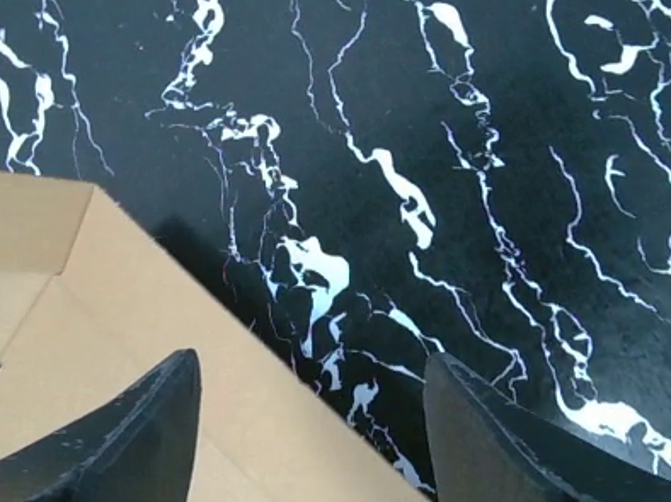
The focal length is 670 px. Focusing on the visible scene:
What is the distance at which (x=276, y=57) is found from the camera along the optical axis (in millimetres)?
337

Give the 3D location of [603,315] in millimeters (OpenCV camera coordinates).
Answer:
(112, 27, 279)

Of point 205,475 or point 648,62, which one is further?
point 205,475

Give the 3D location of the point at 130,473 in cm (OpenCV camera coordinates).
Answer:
(-2.9, 3.2, 9.2)

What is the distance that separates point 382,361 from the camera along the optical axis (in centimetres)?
30.2

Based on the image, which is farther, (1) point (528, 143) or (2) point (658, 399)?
(1) point (528, 143)

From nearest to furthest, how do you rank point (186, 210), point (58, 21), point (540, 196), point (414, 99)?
point (540, 196) → point (414, 99) → point (186, 210) → point (58, 21)

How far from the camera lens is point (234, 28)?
0.346 metres

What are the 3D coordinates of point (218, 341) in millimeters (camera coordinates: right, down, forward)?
(-53, 41, 299)

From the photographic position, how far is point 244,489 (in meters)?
0.303

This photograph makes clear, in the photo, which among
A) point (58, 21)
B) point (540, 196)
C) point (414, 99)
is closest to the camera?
point (540, 196)

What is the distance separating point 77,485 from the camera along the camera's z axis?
0.075 m

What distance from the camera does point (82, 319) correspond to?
33.3 cm

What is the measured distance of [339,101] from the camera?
1.064 ft

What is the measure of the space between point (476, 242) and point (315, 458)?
0.117 m

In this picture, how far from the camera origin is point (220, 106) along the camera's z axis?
1.122ft

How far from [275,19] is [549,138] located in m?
0.148

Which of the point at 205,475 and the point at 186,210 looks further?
the point at 186,210

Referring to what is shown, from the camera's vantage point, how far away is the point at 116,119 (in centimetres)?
35.8

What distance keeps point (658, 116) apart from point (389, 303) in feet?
0.454

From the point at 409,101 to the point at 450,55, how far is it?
0.028m

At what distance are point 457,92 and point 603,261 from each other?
9.9 centimetres

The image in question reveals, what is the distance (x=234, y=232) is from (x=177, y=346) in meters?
0.063
